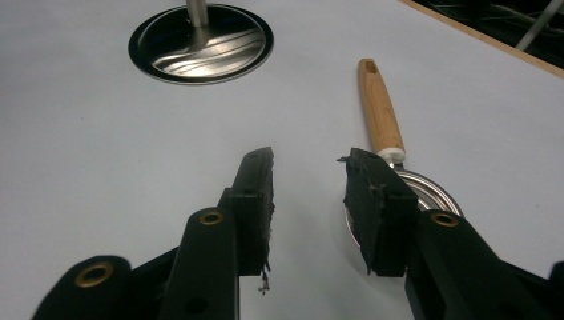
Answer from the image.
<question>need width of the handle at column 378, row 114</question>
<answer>Best guess: 2.2 cm.</answer>
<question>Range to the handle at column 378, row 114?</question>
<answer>22.3 cm from the camera.</answer>
